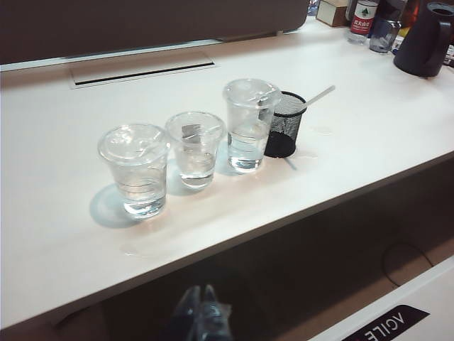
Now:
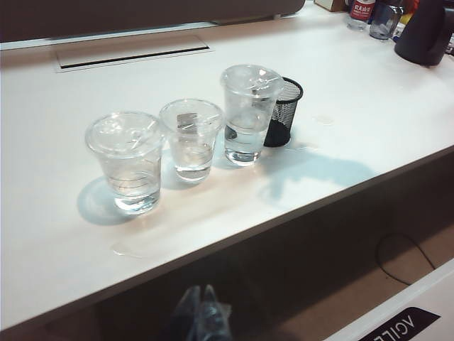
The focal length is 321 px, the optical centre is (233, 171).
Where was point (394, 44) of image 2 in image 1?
[393, 56]
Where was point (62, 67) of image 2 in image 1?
[76, 83]
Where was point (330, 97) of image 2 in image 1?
[329, 108]
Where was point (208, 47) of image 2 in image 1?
[213, 63]
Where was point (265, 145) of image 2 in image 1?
[268, 154]
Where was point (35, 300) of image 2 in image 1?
[51, 295]
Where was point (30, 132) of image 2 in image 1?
[47, 143]
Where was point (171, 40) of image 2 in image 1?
[178, 57]
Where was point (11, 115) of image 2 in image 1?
[30, 128]
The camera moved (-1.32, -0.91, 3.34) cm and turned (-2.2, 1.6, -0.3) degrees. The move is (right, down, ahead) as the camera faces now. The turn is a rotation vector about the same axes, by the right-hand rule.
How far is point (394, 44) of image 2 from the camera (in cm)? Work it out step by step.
Same point in image 1: (393, 56)
Lens distortion: small
Corrected for the turn = (393, 56) rotated by (2.2, -1.6, 0.3) degrees = (385, 44)
Parallax in x = 385 − 394 = -9 px, too small to triangulate
Depth by eye ≈ 104.0 cm
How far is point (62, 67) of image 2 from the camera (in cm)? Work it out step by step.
Same point in image 1: (76, 83)
Lens distortion: small
Corrected for the turn = (76, 83) rotated by (2.2, -1.6, 0.3) degrees = (63, 67)
Parallax in x = 63 − 62 = 1 px, too small to triangulate
Depth by eye ≈ 74.8 cm
